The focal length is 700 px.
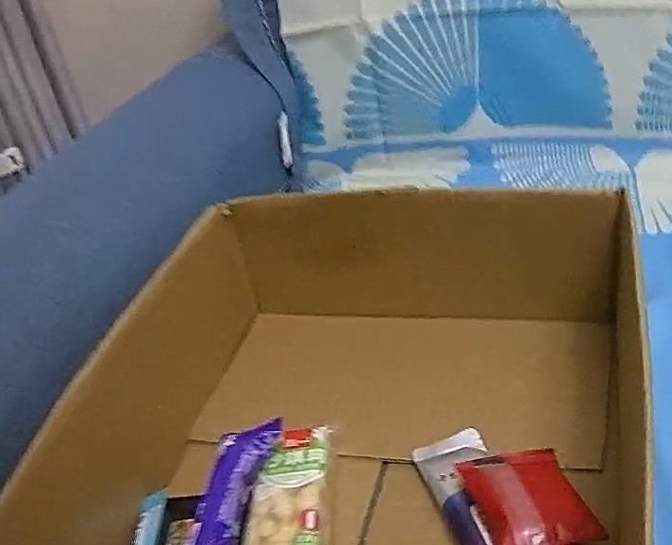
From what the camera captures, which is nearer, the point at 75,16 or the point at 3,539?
the point at 3,539

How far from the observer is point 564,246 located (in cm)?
43.5

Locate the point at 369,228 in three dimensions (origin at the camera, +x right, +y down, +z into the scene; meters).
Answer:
(0.022, -0.030, 0.478)

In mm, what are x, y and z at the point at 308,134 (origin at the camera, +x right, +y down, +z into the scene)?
(-32, -152, 769)

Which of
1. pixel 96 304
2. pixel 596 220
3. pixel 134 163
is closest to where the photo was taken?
pixel 596 220

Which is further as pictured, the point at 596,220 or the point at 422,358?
the point at 422,358

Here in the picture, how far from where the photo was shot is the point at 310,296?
525 millimetres

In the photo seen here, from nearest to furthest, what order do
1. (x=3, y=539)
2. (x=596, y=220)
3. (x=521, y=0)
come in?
(x=3, y=539) < (x=596, y=220) < (x=521, y=0)

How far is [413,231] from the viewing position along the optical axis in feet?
1.533

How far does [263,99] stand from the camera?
0.726 m

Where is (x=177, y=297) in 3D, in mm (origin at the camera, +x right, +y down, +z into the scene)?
(-102, 14, 450)

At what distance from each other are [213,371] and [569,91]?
1.466 ft

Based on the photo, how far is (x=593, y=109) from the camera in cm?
67.4

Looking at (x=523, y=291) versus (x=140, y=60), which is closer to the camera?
(x=523, y=291)

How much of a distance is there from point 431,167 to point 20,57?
681 millimetres

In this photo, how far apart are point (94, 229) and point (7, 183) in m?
0.479

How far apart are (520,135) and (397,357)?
13.57 inches

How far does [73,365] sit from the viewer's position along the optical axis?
43.0 centimetres

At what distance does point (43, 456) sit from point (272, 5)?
564mm

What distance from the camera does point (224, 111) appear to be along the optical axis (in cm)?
68.0

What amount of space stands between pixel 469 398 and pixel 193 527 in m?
0.188

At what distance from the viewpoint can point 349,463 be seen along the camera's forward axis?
0.407 m

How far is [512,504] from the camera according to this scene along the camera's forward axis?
0.317 metres
